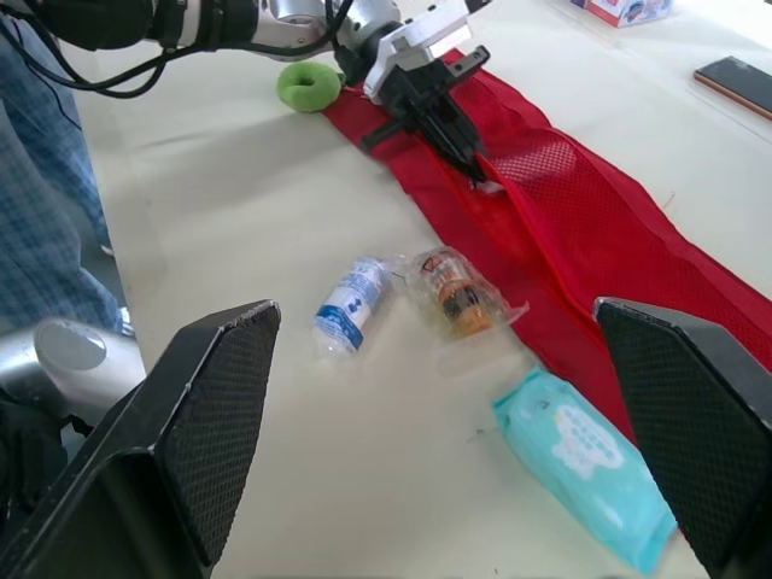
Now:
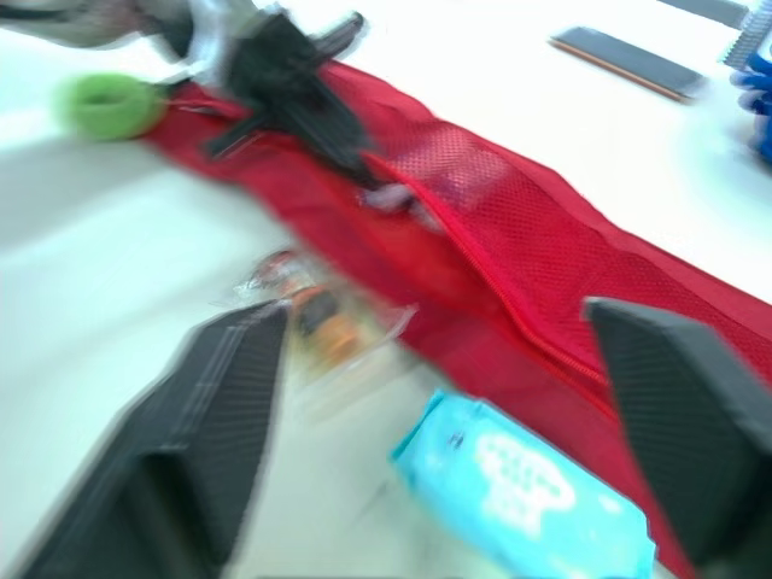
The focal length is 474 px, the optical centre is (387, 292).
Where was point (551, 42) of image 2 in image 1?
[693, 75]
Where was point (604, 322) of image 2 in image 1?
on the gripper
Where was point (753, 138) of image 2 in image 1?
out of view
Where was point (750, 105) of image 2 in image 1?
out of view
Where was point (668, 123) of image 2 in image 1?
out of view
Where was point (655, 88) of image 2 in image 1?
out of view
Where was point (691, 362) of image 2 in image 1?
on the gripper
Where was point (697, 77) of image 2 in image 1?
out of view
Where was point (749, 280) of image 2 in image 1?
out of view
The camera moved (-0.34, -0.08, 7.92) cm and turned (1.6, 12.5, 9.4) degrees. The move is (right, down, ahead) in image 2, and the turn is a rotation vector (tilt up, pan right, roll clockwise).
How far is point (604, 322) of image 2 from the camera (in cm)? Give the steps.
In image 1: it moves with the camera, so can't triangulate
Estimated depth ≈ 9.6 cm
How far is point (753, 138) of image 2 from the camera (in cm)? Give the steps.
In image 1: out of view, so can't triangulate
Estimated depth ≈ 41.5 cm
